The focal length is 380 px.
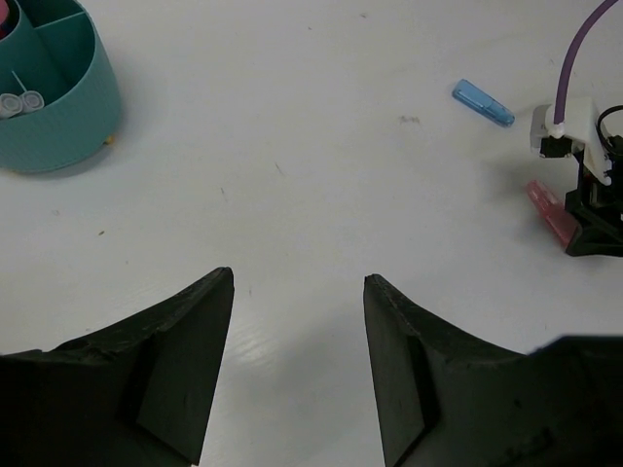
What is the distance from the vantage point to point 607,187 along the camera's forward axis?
1.083 feet

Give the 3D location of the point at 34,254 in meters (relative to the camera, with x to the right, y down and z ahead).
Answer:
(-0.245, 0.015, 0.335)

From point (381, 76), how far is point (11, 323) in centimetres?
46.2

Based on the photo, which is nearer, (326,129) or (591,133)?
(591,133)

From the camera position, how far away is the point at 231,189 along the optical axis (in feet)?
1.275

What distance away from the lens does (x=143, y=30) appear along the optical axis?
1.433 ft

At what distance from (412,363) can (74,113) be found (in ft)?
1.108

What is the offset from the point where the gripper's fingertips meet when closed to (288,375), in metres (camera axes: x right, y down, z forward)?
(-0.014, 0.105, 0.188)

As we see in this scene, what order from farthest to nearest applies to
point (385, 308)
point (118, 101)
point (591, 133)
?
1. point (118, 101)
2. point (591, 133)
3. point (385, 308)

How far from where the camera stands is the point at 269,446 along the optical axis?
316 millimetres

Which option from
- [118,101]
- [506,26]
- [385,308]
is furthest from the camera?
[506,26]

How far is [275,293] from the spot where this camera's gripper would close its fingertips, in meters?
0.216

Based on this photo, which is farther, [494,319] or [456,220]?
[456,220]

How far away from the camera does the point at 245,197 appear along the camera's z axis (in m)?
0.388

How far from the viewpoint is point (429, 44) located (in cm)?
51.0

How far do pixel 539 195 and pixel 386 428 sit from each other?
0.429 m

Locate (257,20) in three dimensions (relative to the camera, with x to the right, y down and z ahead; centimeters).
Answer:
(-6.7, -26.8, 47.1)

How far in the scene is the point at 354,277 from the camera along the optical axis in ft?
1.243

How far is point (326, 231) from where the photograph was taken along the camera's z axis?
391mm

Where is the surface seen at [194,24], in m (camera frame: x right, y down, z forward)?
(-0.140, -0.253, 0.452)

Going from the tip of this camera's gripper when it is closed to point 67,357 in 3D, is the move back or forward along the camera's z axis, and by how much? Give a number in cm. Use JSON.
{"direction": "back", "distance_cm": 8.8}

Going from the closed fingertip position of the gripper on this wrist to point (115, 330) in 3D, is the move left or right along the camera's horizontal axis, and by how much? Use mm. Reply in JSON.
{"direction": "left", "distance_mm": 39}

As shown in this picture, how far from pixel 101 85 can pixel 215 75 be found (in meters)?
0.139

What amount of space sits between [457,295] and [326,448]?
0.636ft

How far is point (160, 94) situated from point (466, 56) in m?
0.398

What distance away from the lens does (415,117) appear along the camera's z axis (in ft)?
1.516
